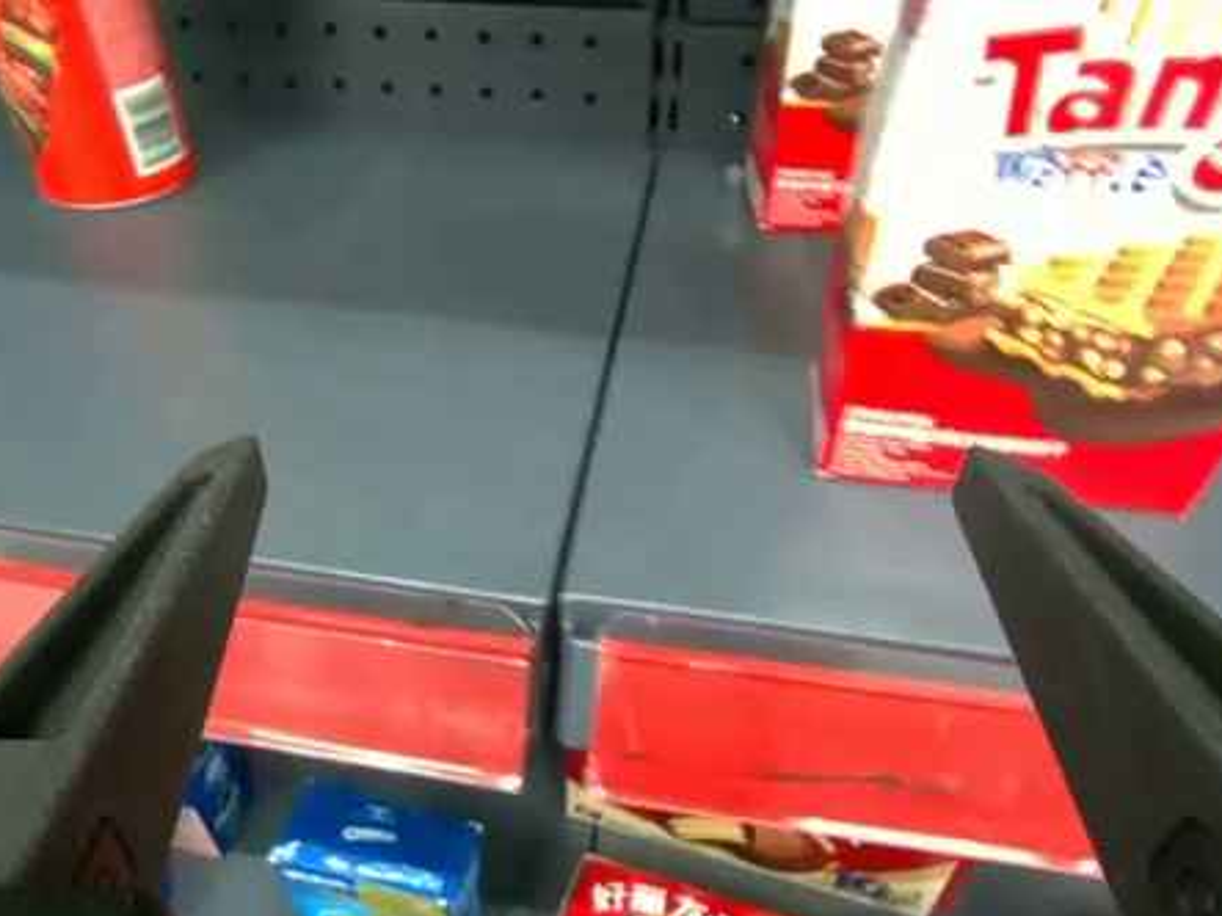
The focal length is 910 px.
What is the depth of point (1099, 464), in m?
0.232
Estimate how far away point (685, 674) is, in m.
0.215
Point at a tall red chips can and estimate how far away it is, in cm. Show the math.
Location: (75, 51)
Edge pixels: (10, 114), (166, 66)
Size in the image = √((166 − 10)² + (114 − 66)²) = 163 px
Real size ≈ 6.2 cm
Distance from the camera = focal length × real size / size in the image = 910 × 6.2 / 163 = 34.6 cm
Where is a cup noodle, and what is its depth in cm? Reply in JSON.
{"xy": [1148, 155], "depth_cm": 18.1}
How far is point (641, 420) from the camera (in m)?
0.274
